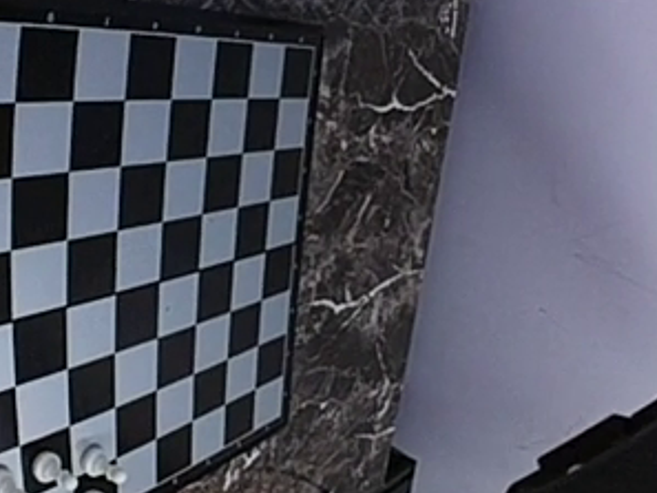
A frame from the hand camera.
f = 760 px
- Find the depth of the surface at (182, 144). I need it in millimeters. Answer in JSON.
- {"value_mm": 386}
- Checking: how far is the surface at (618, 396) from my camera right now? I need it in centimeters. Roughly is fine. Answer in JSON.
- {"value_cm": 73}
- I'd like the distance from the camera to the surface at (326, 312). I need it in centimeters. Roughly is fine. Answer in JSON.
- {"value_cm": 59}
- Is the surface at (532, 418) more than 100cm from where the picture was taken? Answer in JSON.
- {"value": false}
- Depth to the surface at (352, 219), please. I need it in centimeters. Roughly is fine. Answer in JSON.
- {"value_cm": 59}
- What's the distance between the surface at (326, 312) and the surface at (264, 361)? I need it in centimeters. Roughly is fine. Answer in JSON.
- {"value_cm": 10}
